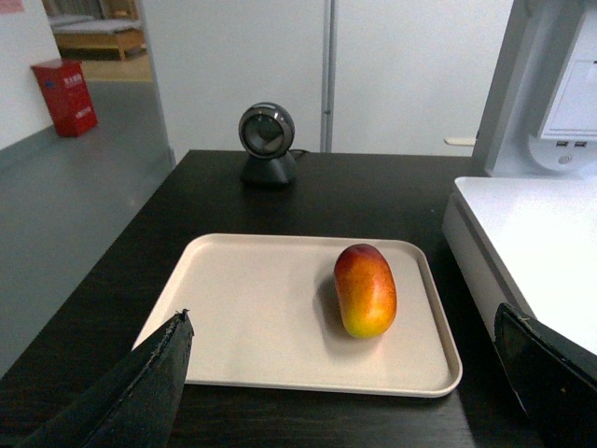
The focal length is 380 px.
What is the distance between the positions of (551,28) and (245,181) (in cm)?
47.0

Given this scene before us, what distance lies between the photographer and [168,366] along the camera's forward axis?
86 mm

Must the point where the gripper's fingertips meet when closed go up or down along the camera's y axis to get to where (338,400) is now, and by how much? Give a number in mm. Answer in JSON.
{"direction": "down", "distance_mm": 123}

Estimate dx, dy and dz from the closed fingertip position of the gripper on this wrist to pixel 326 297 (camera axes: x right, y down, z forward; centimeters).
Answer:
(1.3, 5.0, 32.0)

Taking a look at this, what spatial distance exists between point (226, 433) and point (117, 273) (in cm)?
26.0

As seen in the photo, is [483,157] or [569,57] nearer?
[569,57]

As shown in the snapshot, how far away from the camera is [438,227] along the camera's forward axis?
53.8cm

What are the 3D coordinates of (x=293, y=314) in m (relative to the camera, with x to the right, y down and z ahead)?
(-0.015, 0.087, 0.401)

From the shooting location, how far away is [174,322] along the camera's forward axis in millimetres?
92

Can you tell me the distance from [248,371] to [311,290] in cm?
12.1

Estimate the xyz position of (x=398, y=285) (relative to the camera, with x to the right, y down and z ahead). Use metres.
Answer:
(0.106, 0.061, 0.435)

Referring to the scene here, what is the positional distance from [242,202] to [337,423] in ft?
1.254

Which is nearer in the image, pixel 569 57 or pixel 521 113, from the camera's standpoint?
pixel 569 57

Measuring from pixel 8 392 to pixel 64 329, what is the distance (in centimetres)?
7.2

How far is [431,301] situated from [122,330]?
0.328 metres

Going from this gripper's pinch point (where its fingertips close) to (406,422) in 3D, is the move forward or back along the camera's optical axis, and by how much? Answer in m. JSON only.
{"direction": "forward", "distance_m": 0.207}

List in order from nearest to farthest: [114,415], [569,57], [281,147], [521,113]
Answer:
[114,415], [569,57], [521,113], [281,147]

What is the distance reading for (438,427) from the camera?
302 millimetres

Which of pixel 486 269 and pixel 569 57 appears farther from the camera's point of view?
pixel 569 57

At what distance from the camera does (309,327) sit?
0.386 metres

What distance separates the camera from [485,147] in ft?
1.857

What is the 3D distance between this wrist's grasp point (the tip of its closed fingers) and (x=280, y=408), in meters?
0.254

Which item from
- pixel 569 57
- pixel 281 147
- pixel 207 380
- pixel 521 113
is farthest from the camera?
pixel 281 147

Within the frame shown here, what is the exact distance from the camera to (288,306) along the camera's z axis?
1.345ft

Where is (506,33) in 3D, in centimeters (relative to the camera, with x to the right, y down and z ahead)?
(26.8, -26.9, 50.0)

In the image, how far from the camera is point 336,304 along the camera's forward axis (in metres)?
0.412

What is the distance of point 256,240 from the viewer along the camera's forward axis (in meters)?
0.507
